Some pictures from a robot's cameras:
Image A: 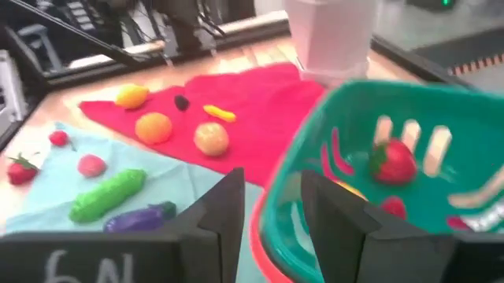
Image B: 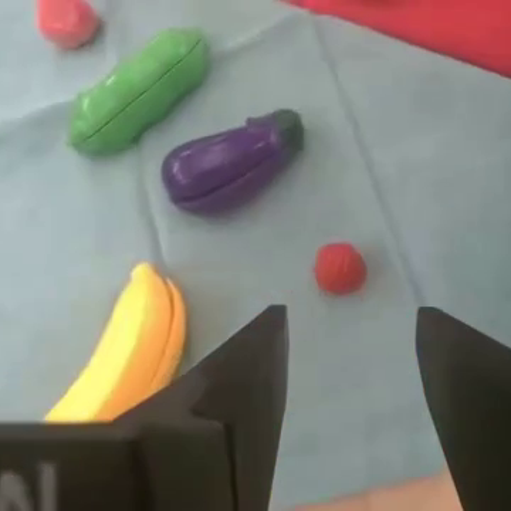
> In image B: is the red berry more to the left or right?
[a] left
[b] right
[b] right
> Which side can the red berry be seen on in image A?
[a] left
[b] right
[a] left
